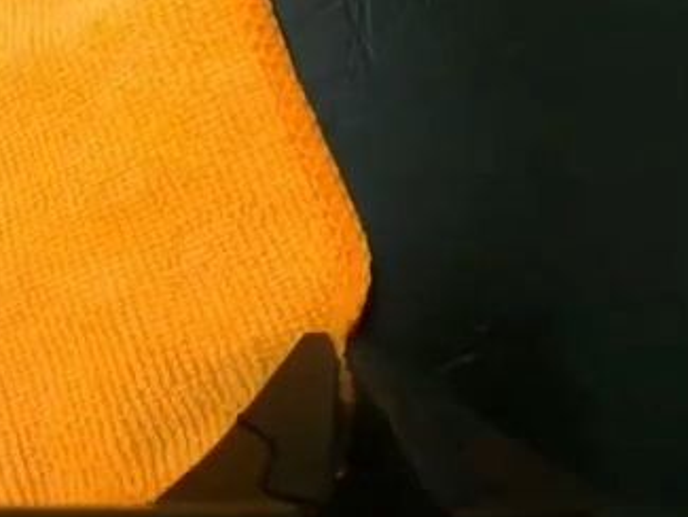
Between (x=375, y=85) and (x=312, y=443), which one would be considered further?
(x=375, y=85)

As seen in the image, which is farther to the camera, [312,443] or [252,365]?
[252,365]

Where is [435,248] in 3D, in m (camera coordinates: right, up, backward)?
(0.014, 0.002, -0.112)

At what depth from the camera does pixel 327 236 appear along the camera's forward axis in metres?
0.11

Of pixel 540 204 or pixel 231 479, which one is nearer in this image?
pixel 231 479

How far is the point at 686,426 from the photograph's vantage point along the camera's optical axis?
0.11m

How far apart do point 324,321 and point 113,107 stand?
2.08 inches

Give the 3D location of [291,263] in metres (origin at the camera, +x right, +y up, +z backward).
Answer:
(-0.009, -0.001, -0.111)

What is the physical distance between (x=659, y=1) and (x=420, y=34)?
0.123 feet

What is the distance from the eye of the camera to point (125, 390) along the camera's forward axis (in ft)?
0.35

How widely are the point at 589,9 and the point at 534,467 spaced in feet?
0.26

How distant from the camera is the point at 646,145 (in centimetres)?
11.1

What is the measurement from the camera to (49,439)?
0.11m

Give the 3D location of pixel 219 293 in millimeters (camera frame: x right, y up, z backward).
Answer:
(-21, -6, -111)

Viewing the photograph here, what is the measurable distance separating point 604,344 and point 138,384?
73mm

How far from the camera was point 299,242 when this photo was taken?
0.366 ft

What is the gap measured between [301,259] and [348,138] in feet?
0.07

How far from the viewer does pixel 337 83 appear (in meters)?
0.12

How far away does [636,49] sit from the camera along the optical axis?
11.3 centimetres

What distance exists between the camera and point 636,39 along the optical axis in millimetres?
113
